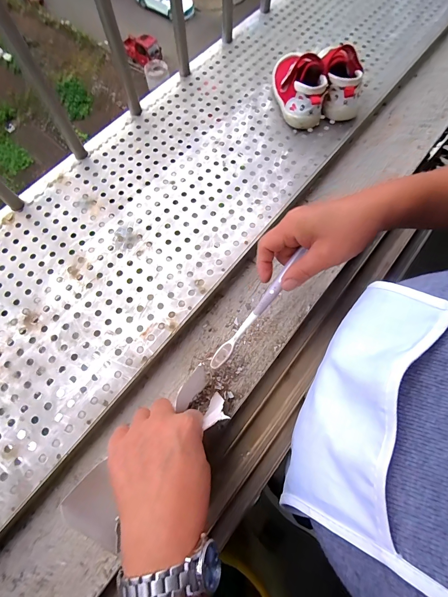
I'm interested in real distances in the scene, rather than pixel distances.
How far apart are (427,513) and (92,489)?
9.78 inches

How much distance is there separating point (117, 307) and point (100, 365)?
7.1 centimetres

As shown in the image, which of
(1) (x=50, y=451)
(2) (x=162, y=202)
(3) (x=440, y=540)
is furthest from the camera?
(2) (x=162, y=202)

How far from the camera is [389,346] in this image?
20.8cm

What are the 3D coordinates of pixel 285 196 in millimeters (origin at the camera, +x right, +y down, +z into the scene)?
(85, -142, 405)

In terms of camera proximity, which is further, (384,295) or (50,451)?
(50,451)

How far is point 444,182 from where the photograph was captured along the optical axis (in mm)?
271

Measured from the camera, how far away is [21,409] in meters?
0.316

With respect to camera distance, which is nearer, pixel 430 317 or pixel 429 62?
pixel 430 317

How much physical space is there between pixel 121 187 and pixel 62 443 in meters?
0.328

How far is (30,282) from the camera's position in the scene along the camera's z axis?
367 mm

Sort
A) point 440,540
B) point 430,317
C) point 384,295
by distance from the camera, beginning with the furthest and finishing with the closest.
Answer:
point 384,295 → point 430,317 → point 440,540

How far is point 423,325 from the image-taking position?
200mm

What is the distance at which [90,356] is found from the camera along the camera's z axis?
0.335 metres

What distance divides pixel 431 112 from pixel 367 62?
14.3 cm

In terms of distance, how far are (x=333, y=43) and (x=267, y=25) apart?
0.129 m

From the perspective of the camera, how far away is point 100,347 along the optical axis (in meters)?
0.339

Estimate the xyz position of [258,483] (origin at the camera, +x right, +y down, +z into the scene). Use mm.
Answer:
(35, 186, 295)

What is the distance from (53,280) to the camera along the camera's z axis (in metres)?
0.367

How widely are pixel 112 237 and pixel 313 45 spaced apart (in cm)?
51.4

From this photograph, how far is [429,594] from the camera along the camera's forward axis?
141 mm

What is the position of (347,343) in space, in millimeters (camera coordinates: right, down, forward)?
(100, 37, 236)

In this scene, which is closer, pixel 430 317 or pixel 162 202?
pixel 430 317
